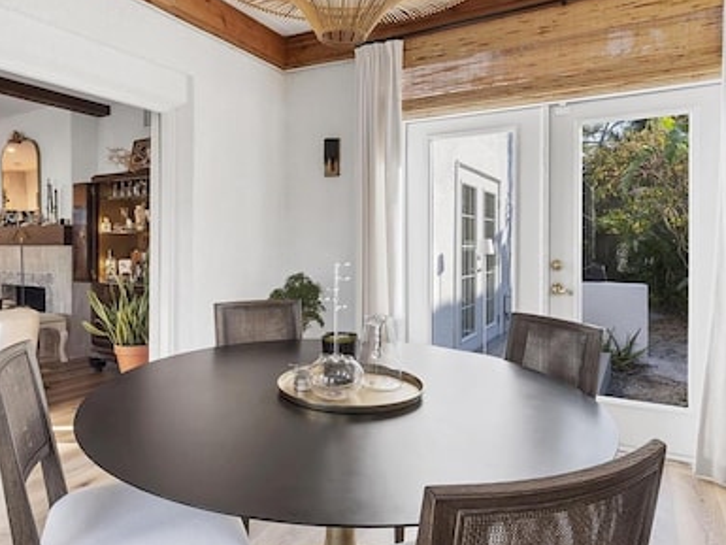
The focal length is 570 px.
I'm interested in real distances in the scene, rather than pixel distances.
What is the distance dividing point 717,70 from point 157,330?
3.28 meters

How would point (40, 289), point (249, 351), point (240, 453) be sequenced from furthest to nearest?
point (40, 289) → point (249, 351) → point (240, 453)

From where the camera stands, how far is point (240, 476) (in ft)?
3.65

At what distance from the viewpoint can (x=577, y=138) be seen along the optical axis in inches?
126

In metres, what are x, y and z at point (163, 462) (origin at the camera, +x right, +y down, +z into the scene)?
(-0.41, 0.38, 1.16)

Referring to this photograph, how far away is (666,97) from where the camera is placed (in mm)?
3002

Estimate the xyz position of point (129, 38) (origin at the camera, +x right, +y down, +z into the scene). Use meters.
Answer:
(-1.24, -1.24, 2.84)

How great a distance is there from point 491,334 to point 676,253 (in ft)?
3.66

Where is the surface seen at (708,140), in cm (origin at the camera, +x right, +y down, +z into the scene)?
(172, -67, 293)

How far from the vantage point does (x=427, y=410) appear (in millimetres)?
1539

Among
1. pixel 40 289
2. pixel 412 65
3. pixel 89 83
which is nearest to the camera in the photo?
pixel 89 83

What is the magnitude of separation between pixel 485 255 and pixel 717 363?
129 cm

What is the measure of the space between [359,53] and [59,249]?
385 centimetres

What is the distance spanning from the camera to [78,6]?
255cm

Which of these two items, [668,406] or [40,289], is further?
[40,289]

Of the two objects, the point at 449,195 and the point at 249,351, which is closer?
the point at 249,351

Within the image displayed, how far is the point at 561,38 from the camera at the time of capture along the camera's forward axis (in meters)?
3.08

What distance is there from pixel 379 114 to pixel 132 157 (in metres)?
2.65

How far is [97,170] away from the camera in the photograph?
5516 mm

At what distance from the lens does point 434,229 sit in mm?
3766

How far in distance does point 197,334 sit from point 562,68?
8.47ft

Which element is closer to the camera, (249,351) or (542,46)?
(249,351)

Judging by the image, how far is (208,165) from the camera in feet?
11.3
